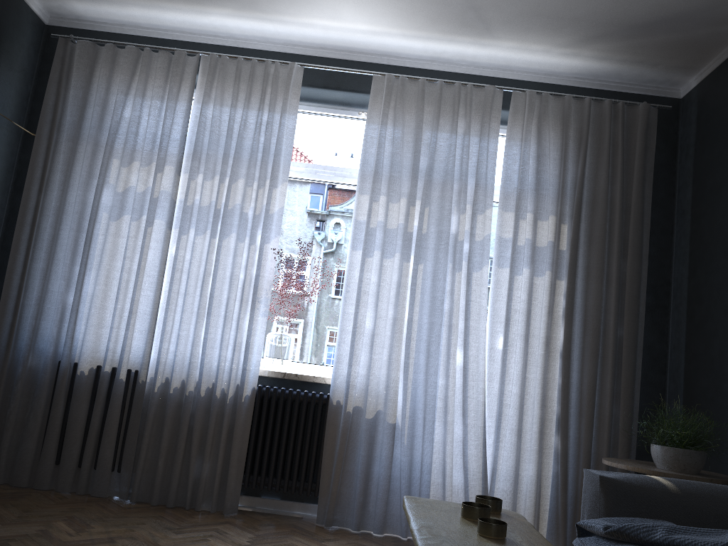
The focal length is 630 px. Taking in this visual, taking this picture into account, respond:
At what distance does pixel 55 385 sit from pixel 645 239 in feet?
12.1

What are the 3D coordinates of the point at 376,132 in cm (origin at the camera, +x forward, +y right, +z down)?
(398, 8, -95)

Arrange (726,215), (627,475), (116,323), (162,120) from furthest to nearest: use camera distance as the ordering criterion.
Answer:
(162,120) → (116,323) → (726,215) → (627,475)

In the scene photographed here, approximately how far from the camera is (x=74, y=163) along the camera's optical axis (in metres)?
3.96

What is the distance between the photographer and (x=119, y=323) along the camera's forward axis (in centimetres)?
381

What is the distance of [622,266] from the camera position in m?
3.87

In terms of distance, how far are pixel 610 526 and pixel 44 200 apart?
360 cm

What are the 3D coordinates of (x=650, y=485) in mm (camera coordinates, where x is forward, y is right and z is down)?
(2531, 1152, 815)

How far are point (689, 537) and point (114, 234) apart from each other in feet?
11.0

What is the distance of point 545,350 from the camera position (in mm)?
3765

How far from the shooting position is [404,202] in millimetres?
3909

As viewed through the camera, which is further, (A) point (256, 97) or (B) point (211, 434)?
(A) point (256, 97)

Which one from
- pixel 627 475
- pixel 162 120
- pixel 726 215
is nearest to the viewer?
pixel 627 475

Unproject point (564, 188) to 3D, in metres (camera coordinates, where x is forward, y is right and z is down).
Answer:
(3.88, 1.23, -0.58)

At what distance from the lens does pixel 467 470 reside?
3579 mm

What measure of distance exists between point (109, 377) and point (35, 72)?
212 centimetres

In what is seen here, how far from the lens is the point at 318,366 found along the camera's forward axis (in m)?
4.11

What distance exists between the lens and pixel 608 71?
161 inches

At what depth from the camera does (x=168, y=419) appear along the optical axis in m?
3.66

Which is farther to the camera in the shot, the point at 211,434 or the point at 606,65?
the point at 606,65

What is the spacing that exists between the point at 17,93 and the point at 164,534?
291 cm

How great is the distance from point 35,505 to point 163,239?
1614 millimetres

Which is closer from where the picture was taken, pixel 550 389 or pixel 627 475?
pixel 627 475
